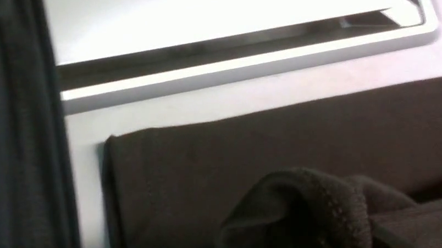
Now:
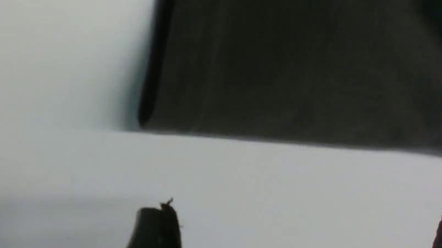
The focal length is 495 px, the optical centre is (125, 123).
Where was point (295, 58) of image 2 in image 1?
out of view
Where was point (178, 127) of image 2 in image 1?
out of view
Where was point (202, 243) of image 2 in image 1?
out of view
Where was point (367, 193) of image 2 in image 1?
out of view
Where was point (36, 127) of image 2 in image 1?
out of view
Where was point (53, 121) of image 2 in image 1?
out of view
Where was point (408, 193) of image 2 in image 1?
out of view
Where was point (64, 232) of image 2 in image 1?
out of view
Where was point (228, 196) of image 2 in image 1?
out of view
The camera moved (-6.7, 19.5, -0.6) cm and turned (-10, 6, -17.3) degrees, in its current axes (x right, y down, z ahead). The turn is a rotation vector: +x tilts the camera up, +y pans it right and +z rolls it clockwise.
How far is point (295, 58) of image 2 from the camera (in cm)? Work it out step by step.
Match in image 1: out of view, so can't triangulate
Depth ≈ 25.5 cm
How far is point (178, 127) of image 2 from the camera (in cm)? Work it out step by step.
Match in image 1: out of view, so can't triangulate
Depth ≈ 24.1 cm
